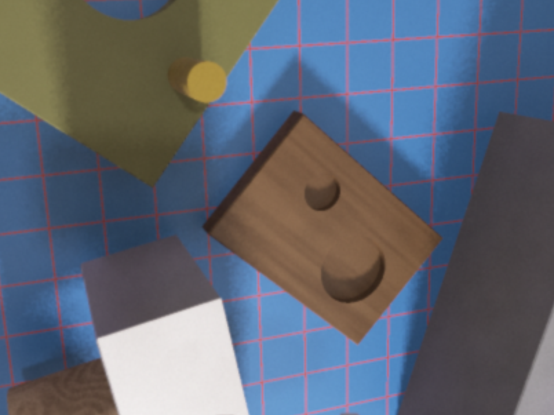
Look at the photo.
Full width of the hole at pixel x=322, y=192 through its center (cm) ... 1.4 cm
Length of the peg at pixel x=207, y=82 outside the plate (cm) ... 2.7 cm
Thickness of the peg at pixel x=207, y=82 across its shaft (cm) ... 1.1 cm
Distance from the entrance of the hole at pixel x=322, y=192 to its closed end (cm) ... 0.3 cm
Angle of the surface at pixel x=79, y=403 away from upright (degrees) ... 48°
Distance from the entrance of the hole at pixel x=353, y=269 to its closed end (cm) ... 0.4 cm
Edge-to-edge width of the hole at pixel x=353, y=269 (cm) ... 2.6 cm
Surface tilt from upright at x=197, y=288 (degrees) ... 0°
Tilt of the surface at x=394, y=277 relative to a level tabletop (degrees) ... 0°
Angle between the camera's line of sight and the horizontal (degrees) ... 64°
